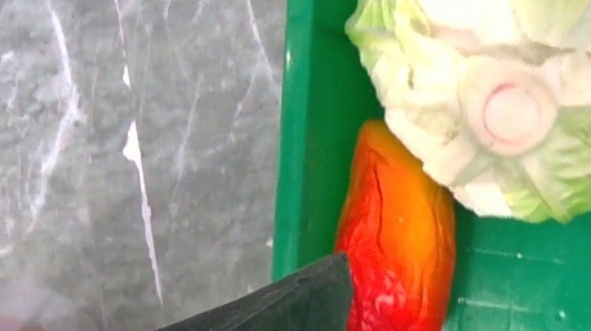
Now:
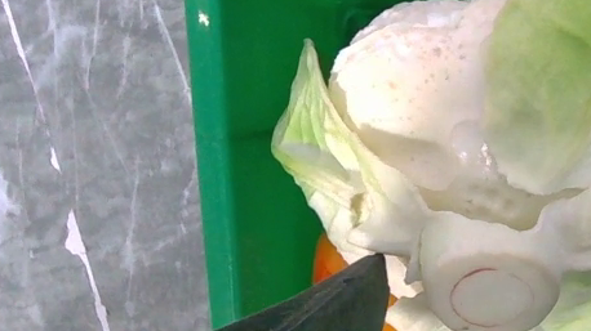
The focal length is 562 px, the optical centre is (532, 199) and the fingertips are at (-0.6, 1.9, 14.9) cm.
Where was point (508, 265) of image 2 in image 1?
[525, 81]
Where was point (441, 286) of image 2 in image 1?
[477, 102]
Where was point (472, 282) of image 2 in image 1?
[499, 98]
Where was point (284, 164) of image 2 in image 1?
[356, 43]
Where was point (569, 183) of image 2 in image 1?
[569, 43]
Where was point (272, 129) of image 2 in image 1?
[344, 24]
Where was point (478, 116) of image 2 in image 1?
out of view
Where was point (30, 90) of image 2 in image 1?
[114, 17]
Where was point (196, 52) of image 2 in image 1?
out of view
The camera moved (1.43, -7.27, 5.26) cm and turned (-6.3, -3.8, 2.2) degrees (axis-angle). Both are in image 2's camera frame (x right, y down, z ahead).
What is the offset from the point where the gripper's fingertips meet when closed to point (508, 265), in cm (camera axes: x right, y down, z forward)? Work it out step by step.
In image 1: (525, 81)
Lens distortion: small
Without the rotation = (525, 81) rotated by (6.3, 3.8, -2.2) degrees = (557, 14)
Disparity in y = 14 - 265 = -251 px
Pixels from centre = 14 - 199 = -185 px
Depth = (focal length · move down - pixels from centre · move ahead) / disparity = (562 · (-7.27) - (-185) · 5.26) / (-251) = (-4085.74 - (-973.1)) / (-251) = -3112.64 / (-251) = 12.4 cm
Right of the camera = (x - centre x) · depth / focal length = (508 - 532) · 12.4 / 562 = -0.5 cm
Down from the camera = (y - centre y) · depth / focal length = (265 - 199) · 12.4 / 562 = 1.5 cm
Offset = (right, down, depth) - fingertips = (-0.5, 1.5, 12.4) - (-0.6, 1.9, 14.9) = (0.1, -0.4, -2.5) cm
Between the fingers? no
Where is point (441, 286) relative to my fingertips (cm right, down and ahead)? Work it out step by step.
In image 1: (477, 102)
Lens distortion: small
Without the rotation = (477, 102) rotated by (6.3, 3.8, -2.2) degrees = (509, 39)
Disparity in y = 39 - 286 = -247 px
Pixels from centre = 39 - 199 = -160 px
Depth = (focal length · move down - pixels from centre · move ahead) / disparity = (562 · (-7.27) - (-160) · 5.26) / (-247) = (-4085.74 - (-841.6)) / (-247) = -3244.14 / (-247) = 13.1 cm
Right of the camera = (x - centre x) · depth / focal length = (441 - 532) · 13.1 / 562 = -2.1 cm
Down from the camera = (y - centre y) · depth / focal length = (286 - 199) · 13.1 / 562 = 2.0 cm
Offset = (right, down, depth) - fingertips = (-2.1, 2.0, 13.1) - (-0.6, 1.9, 14.9) = (-1.5, 0.1, -1.8) cm
Between the fingers? maybe
